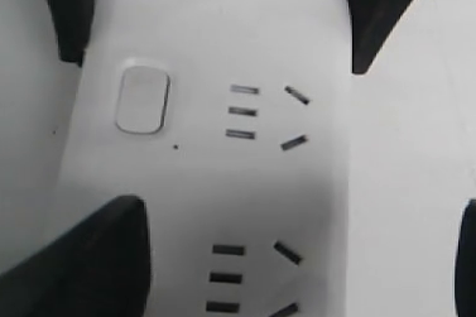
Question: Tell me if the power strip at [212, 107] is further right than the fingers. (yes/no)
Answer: No.

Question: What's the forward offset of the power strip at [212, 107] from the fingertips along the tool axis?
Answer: ~44 mm.

